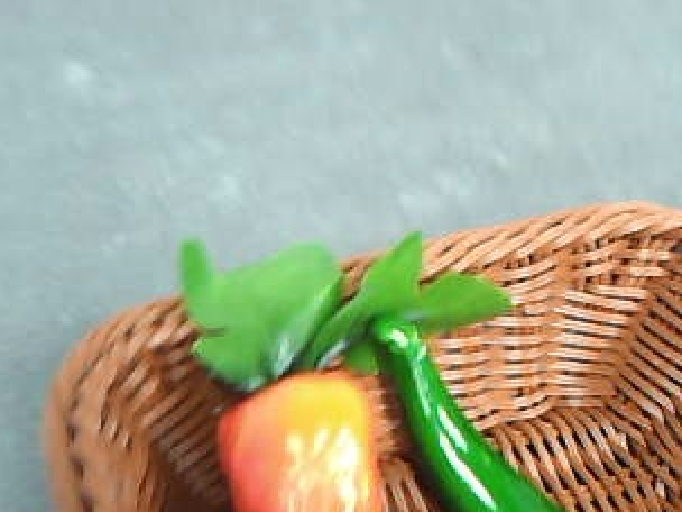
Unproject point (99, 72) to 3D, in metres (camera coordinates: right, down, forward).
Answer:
(-0.095, -0.072, 0.425)

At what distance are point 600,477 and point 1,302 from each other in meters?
0.202

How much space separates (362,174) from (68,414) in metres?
0.182

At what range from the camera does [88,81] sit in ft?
1.380

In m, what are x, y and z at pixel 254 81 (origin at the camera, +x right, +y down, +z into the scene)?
(-0.034, -0.070, 0.426)

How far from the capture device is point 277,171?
15.47 inches

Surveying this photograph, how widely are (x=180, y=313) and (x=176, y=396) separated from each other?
0.071ft

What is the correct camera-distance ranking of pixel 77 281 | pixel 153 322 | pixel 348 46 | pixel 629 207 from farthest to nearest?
1. pixel 348 46
2. pixel 77 281
3. pixel 629 207
4. pixel 153 322

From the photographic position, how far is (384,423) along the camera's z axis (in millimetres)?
279

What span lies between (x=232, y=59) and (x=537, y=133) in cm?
12.9

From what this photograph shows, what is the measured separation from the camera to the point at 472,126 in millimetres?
416

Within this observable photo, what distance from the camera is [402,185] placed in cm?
39.2

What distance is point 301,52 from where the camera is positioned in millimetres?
440

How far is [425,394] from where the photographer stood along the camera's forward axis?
26.1 centimetres

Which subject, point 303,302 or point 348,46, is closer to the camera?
point 303,302

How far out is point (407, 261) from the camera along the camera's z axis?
261 mm

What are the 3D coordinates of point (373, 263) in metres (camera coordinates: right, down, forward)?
(0.008, 0.002, 0.259)

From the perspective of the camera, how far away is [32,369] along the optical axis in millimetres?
329

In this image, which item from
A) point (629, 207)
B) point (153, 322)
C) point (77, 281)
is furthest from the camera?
point (77, 281)

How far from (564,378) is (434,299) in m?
0.068

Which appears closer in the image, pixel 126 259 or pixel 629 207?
pixel 629 207

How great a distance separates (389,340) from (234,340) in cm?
3.9
